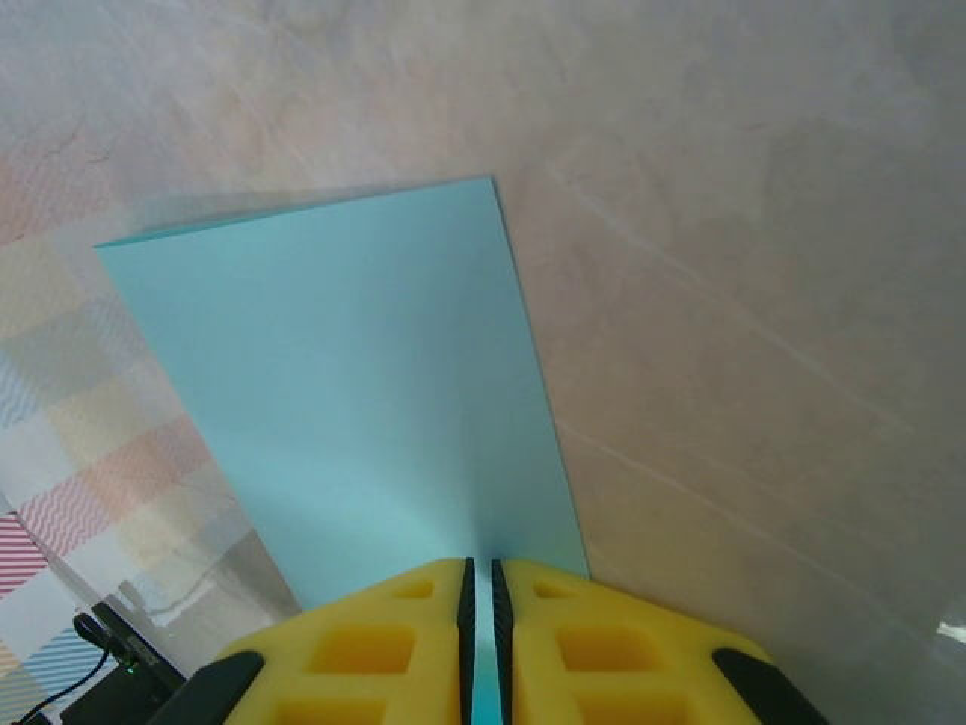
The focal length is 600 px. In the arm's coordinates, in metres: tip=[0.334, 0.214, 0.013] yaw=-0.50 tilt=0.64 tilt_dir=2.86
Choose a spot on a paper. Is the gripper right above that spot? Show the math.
Paper: at (343, 346)
Spot straight below the gripper: (492, 579)
Offset right in the picture: about -0.024 m
Offset up in the picture: about 0.036 m
Picture right, in the arm's axes = (cos(yaw), sin(yaw)) = (cos(-0.50), sin(-0.50)) = (0.878, -0.479)
Picture up, in the arm's axes = (-sin(yaw), cos(yaw)) = (0.479, 0.878)
Move = offset right * picture right + offset up * picture up = -0.024 * (0.878, -0.479) + 0.036 * (0.479, 0.878) = (-0.004, 0.043) m
New position = tip + move = (0.334, 0.214) + (-0.004, 0.043) = (0.330, 0.257) m
Length of the move = sqrt((-0.004)^2 + 0.043^2) = 0.043 m
Lined up (within 0.02 m)? 0.043 >= 0.02, so no
